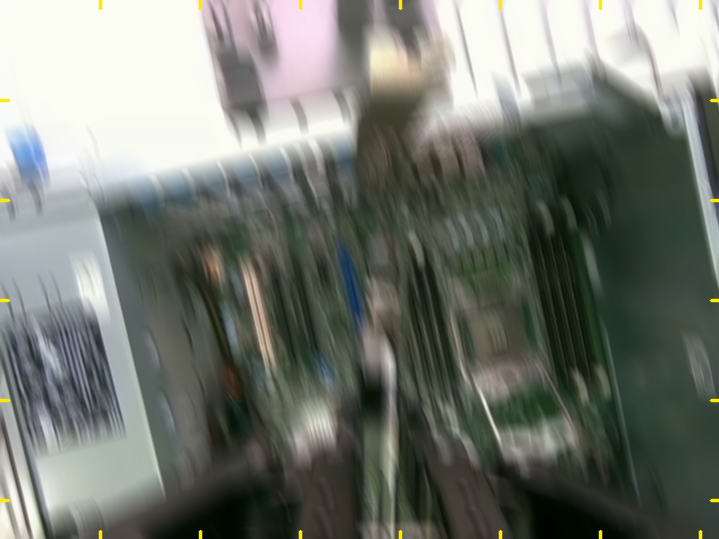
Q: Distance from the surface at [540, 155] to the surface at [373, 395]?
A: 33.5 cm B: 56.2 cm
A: A
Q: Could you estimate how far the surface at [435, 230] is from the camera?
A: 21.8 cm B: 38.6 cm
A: B
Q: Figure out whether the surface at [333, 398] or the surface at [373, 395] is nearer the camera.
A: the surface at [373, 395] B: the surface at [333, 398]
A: A
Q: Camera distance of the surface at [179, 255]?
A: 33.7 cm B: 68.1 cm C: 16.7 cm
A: A
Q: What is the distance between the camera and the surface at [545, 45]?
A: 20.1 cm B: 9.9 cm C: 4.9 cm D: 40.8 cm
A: D
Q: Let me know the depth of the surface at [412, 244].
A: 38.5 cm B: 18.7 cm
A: A
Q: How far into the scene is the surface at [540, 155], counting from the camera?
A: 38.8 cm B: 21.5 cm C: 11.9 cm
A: A
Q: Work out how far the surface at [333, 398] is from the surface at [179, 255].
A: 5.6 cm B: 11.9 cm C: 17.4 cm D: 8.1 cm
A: C
